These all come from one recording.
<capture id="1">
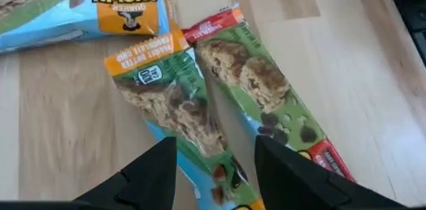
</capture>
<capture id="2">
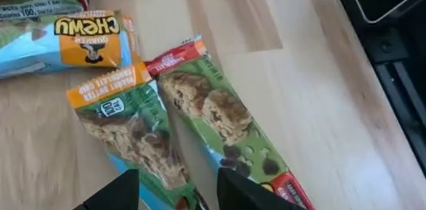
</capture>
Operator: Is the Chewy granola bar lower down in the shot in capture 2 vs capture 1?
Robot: Yes.
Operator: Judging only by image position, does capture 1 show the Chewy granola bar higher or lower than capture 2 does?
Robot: Higher.
